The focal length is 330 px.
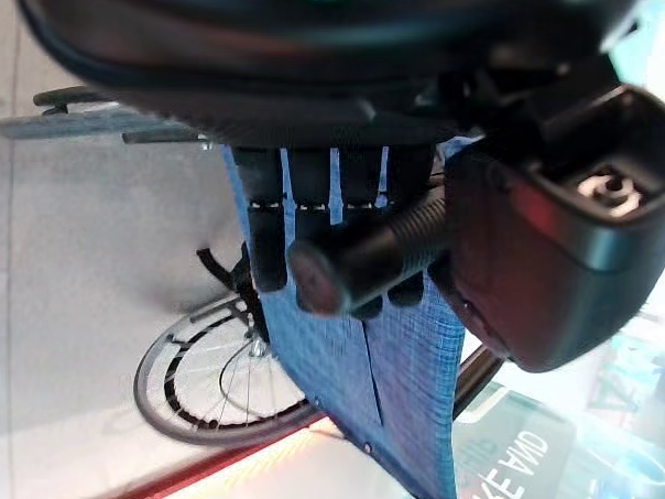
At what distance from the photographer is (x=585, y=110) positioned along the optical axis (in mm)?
71

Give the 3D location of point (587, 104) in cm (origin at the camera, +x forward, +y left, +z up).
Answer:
(7.1, -5.6, 3.2)

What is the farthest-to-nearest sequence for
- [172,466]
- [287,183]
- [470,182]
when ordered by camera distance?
[172,466] → [287,183] → [470,182]

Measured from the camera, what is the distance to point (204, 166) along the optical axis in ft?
2.596

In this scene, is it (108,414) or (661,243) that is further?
(108,414)

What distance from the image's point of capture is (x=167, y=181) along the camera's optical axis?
0.745m

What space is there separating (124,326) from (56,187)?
0.310m

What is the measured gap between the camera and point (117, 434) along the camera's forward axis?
0.787m

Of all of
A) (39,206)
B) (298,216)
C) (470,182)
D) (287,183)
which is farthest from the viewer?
(39,206)

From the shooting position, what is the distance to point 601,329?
3.06 inches

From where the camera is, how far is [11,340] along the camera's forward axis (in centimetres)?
62.7

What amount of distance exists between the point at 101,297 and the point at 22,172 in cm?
26.6

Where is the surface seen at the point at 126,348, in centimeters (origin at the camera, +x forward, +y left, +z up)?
(76.0, 46.3, -22.3)

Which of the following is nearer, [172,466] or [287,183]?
[287,183]

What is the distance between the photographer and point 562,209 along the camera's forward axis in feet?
0.228

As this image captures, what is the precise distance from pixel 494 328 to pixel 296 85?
91mm

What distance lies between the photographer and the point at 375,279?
0.113 meters

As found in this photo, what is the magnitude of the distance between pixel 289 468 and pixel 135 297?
787 millimetres

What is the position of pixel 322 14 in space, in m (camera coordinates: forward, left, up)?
(0.047, 0.001, 0.032)

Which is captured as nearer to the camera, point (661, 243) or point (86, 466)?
point (661, 243)

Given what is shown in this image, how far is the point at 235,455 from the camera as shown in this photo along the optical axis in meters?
1.060

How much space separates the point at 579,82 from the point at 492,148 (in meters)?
0.021

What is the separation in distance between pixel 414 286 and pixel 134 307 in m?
0.777
